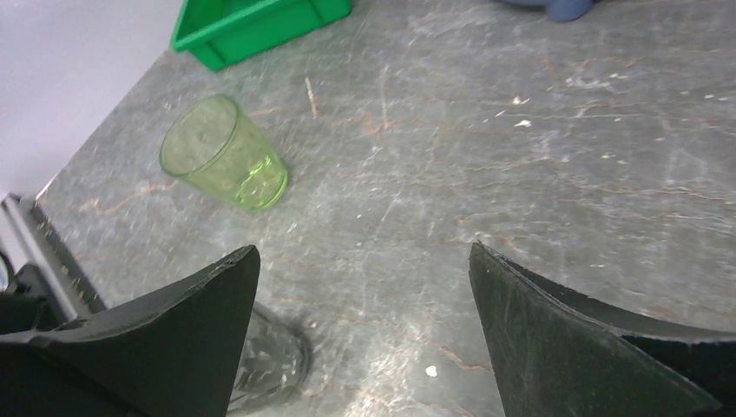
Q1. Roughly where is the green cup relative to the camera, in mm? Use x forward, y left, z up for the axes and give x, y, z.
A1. (305, 110, 36)

